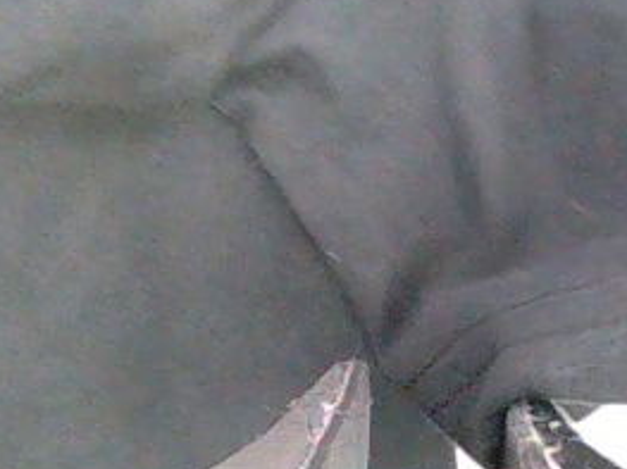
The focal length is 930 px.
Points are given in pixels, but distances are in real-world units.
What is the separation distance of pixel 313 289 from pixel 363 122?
0.029m

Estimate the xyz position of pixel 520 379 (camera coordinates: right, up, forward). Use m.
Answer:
(0.029, -0.020, 0.127)

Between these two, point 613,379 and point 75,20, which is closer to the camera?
point 613,379

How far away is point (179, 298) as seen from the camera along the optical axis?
15.4cm

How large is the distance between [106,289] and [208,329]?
17 mm

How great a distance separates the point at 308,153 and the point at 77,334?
4.7 centimetres

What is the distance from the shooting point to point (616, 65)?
0.150 metres

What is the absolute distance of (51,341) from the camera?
0.488ft

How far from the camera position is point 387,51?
15.9 cm

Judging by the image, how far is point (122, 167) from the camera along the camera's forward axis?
0.154 meters

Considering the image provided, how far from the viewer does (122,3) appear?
0.152m

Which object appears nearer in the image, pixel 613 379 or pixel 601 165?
pixel 613 379

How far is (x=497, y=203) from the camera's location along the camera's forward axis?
15.4cm

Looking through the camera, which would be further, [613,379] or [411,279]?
[411,279]

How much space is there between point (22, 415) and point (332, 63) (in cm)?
7.4

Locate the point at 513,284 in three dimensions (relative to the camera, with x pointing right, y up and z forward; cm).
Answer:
(3.1, -0.8, 14.2)

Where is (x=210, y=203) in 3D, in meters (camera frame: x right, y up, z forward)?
(-0.016, 0.005, 0.157)

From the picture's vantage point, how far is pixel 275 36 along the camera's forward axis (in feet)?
0.515

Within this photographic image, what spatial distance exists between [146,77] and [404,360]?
62 mm

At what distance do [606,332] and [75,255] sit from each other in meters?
0.082

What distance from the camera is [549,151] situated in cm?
15.4
